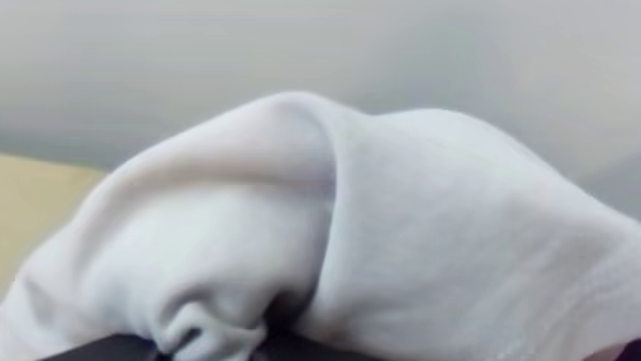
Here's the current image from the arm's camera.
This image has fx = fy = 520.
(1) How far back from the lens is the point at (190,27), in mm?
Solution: 456 mm.
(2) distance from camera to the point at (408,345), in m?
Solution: 0.092 m.
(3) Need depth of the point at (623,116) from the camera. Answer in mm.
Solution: 423 mm.
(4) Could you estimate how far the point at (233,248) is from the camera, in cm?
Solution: 8.6 cm.
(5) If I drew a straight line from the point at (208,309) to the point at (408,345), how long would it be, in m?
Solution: 0.038 m.
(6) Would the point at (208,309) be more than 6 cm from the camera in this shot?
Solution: Yes.
